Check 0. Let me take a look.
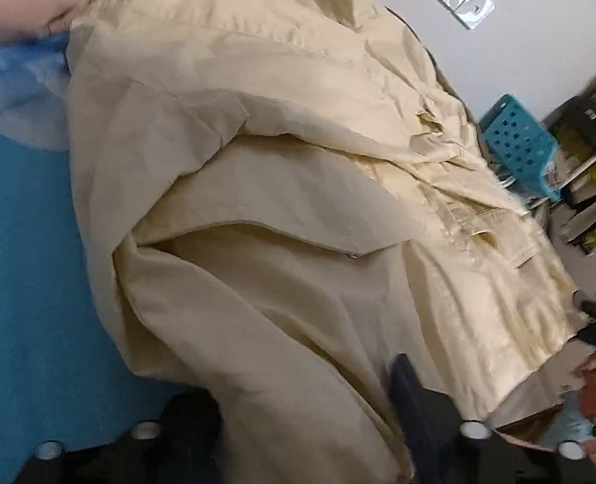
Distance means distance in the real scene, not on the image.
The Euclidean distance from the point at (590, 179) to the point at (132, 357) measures 55.3 inches.
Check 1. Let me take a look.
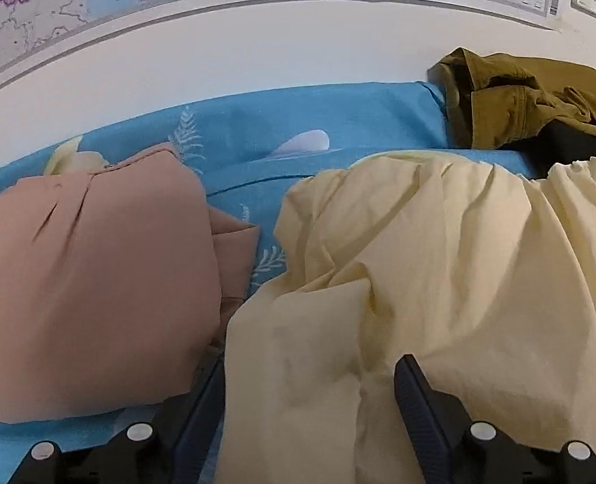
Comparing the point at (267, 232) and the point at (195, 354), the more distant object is the point at (267, 232).
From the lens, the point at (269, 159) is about 10.1 inches away.
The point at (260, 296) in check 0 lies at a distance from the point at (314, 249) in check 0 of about 1.0 inches.
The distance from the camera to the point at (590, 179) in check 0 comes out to 35.9 inches.
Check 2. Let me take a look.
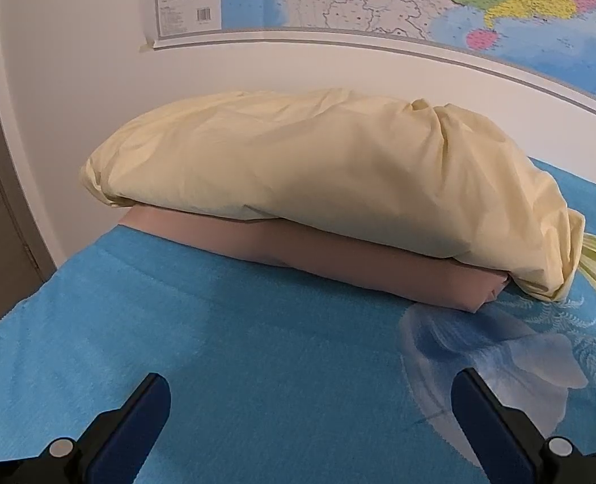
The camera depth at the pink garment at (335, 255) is 9.5 inches.
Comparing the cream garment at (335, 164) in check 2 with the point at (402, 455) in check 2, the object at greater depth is the cream garment at (335, 164) in check 2.
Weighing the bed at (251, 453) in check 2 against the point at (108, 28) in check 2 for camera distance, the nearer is the bed at (251, 453) in check 2.
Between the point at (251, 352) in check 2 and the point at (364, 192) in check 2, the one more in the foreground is the point at (251, 352) in check 2.
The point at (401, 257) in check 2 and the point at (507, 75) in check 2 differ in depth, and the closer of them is the point at (401, 257) in check 2.
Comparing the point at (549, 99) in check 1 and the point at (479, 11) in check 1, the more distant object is the point at (479, 11) in check 1.
